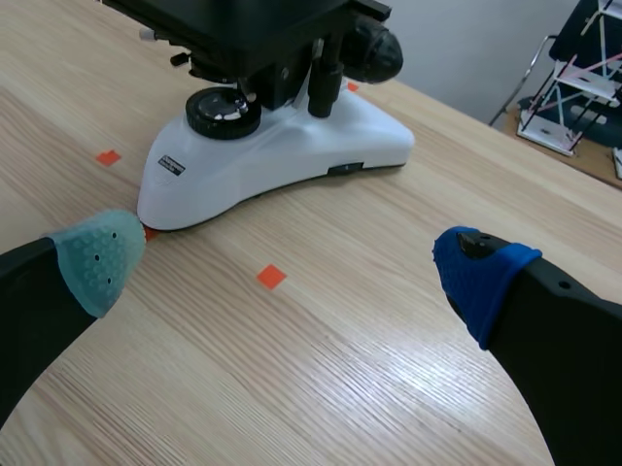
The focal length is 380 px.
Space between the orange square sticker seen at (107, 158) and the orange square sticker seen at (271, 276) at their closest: 19.8 centimeters
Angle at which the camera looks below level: 51 deg
